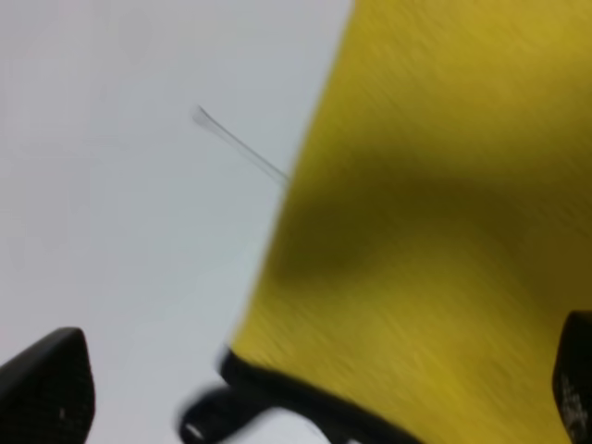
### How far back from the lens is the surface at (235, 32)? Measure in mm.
202 millimetres, roughly.

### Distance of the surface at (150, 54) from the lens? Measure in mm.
The camera is 217 millimetres from the surface at (150, 54).

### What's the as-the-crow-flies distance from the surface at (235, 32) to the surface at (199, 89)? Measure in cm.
approx 2.4 centimetres

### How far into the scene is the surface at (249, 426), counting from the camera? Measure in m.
That's 0.205 metres.

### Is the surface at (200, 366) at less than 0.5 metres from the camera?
yes

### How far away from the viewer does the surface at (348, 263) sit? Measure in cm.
Estimated at 18.2 centimetres.

